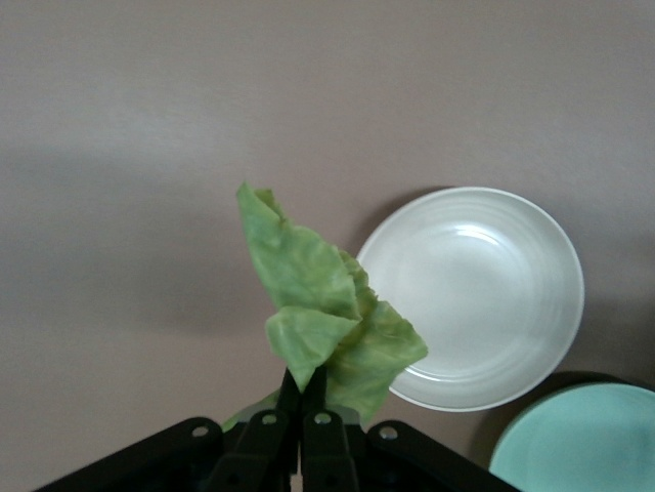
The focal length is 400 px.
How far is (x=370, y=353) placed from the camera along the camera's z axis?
0.504 feet

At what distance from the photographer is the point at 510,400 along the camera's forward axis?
0.35m

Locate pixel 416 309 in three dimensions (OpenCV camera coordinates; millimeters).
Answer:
(76, 52, 354)

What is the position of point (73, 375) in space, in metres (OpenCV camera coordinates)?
(-0.249, 0.121, 0.380)

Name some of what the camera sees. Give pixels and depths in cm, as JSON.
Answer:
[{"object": "beige plate", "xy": [482, 298], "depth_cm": 35.1}, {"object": "lettuce", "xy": [316, 298], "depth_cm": 14.8}]

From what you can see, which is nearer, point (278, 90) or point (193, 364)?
point (278, 90)

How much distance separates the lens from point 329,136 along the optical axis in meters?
0.33

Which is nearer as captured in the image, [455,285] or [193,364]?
[455,285]

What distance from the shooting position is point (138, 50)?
0.32 m

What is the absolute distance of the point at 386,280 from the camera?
348mm

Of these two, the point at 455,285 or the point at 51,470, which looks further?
the point at 51,470

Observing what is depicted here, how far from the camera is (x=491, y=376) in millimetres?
357

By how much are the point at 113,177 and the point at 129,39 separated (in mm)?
114

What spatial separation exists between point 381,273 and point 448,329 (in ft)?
0.27

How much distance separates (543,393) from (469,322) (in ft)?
0.36

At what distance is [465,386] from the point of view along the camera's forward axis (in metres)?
0.36

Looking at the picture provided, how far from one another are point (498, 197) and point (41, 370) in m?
0.45

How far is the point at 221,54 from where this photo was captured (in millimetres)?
322
